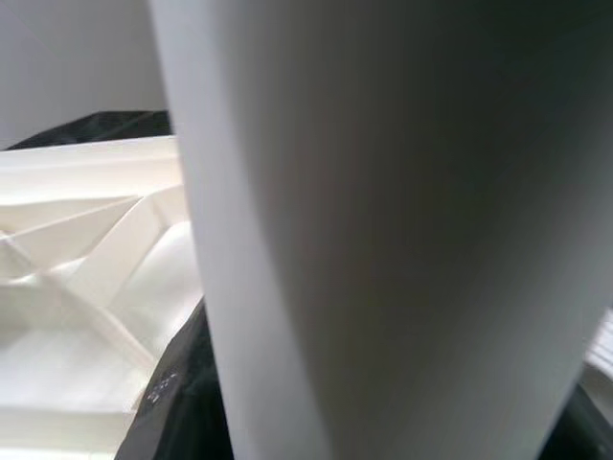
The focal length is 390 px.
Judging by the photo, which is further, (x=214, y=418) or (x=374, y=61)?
(x=214, y=418)

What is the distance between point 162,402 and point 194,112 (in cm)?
4.6

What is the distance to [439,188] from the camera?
0.05 metres

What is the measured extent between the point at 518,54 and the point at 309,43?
0.88 inches

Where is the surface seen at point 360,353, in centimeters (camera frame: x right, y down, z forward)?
(0.8, 1.9, 5.7)

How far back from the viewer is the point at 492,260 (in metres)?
0.05

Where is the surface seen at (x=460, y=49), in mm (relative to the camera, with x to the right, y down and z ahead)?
(16, -19, 41)

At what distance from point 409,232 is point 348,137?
0.047ft

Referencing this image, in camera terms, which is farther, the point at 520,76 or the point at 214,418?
the point at 214,418

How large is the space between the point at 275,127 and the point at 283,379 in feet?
0.13

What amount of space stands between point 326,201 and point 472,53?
23mm

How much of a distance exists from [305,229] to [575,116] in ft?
0.11

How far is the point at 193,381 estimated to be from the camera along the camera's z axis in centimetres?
6.4

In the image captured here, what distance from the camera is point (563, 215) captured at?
0.05m

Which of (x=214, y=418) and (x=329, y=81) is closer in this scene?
(x=329, y=81)

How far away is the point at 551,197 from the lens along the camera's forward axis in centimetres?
4.8

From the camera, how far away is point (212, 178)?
0.05m

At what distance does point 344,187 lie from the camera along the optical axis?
4.8 centimetres

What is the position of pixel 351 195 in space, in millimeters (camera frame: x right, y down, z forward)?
(6, -4, 48)

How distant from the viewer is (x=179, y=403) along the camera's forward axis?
0.201 feet

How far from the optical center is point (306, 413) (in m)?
0.06
